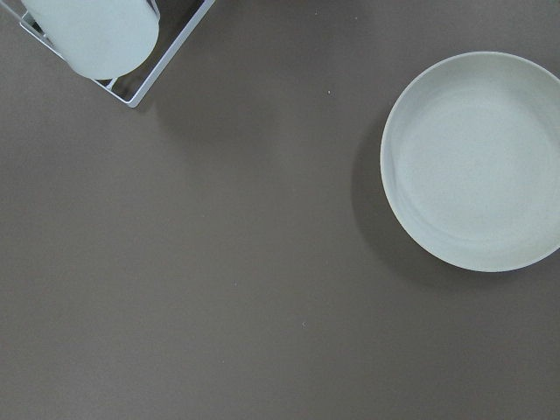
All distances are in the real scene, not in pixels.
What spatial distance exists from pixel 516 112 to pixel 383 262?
195 mm

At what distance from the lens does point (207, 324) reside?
1.256 ft

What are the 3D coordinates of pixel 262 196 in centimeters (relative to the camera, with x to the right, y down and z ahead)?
(-1.8, -1.5, 38.9)

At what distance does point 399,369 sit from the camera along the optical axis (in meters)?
0.383

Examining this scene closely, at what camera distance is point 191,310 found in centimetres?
38.3

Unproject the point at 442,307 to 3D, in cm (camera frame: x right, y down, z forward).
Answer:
(15.4, 9.0, 38.6)

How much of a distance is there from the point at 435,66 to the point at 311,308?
9.87 inches

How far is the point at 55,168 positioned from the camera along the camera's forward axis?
0.388m

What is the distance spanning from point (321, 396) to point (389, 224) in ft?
0.572

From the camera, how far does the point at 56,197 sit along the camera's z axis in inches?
15.22

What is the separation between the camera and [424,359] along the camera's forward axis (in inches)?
15.10

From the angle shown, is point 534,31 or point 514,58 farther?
point 534,31

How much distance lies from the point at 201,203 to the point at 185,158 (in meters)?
0.045

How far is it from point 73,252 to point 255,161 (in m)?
0.192

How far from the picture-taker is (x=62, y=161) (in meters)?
0.388

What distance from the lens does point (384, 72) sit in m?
0.396

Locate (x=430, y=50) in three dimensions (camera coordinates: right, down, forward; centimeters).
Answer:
(14.6, -15.9, 39.8)

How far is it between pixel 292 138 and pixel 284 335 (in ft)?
0.614

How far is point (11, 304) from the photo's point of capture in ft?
1.253
